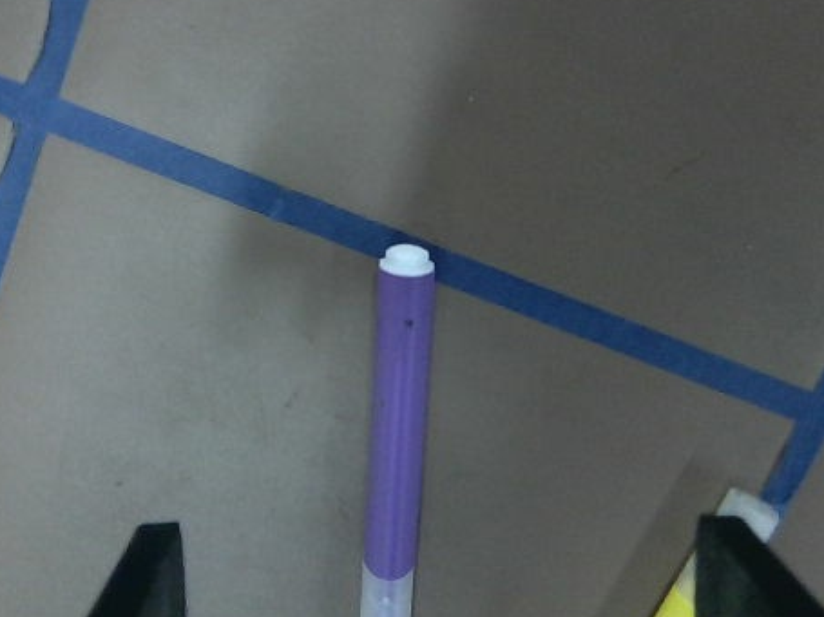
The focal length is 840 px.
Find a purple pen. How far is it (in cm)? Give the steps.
Location: (406, 286)
Edges: (372, 455), (423, 457)
Apparent size = sqrt((423 - 372)^2 + (457 - 455)^2) = 51 px
Real size ≈ 1.5 cm
Distance from the camera = focal length * real size / apparent size = 840 * 1.5 / 51 = 24.7 cm
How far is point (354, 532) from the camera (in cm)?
25.8
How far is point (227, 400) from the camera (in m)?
0.248
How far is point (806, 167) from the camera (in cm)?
23.3
